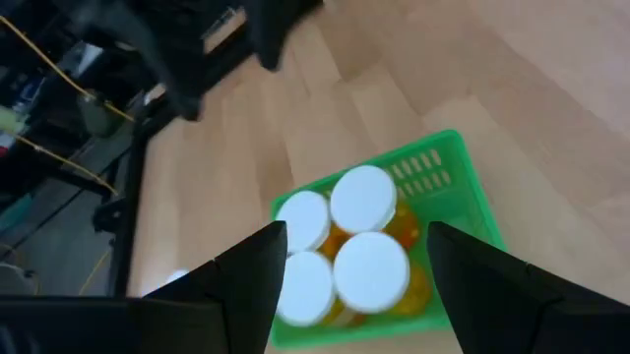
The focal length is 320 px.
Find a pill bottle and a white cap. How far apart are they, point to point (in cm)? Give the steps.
Pill bottle: pixel (311, 306), depth ≈ 19.2 cm
White cap: pixel (370, 269), depth ≈ 18.2 cm
Difference across the image ≈ 4.2 cm
Depth difference = 19.2 − 18.2 = 1.0 cm
Straight-line distance = √(difference across the image² + depth difference²) = √(4.2² + 1.0²) = 4.3 cm
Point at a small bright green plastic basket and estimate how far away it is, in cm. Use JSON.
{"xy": [429, 168], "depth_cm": 23.3}
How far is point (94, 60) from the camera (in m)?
1.52
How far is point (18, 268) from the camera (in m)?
3.04
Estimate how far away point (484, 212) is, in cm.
17.1
